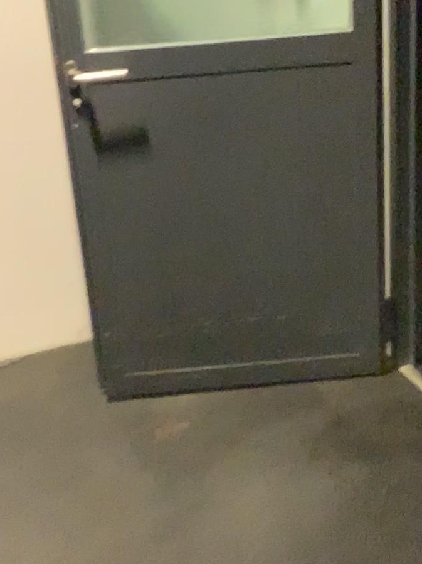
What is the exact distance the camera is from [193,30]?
104 inches

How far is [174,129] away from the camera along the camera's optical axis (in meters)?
2.74

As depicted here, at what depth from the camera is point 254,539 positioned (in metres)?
2.41

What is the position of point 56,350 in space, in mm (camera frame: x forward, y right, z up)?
(3467, -529, -234)

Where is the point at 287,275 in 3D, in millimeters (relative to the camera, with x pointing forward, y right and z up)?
(2912, 222, 20)

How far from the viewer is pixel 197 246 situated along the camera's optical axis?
2.87 meters

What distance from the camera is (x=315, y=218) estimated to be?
285cm

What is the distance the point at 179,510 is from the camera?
2546 millimetres

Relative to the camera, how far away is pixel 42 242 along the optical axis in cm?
333

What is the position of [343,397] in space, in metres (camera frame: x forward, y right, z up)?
(3.00, 0.40, -0.34)

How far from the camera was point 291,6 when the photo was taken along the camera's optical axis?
264 cm

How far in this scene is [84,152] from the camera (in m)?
2.75
